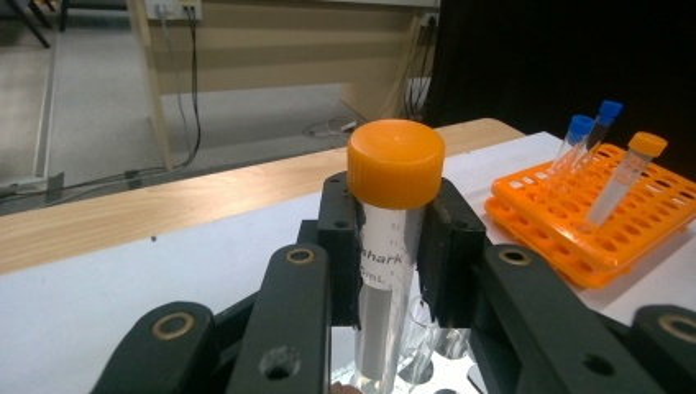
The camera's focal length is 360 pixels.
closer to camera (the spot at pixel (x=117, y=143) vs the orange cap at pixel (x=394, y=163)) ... orange cap at pixel (x=394, y=163)
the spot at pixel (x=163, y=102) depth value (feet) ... 4.9
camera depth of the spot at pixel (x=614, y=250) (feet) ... 1.0
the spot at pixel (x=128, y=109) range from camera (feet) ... 6.4
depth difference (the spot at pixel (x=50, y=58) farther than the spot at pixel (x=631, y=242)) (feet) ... 6.9
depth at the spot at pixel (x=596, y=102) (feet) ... 3.4
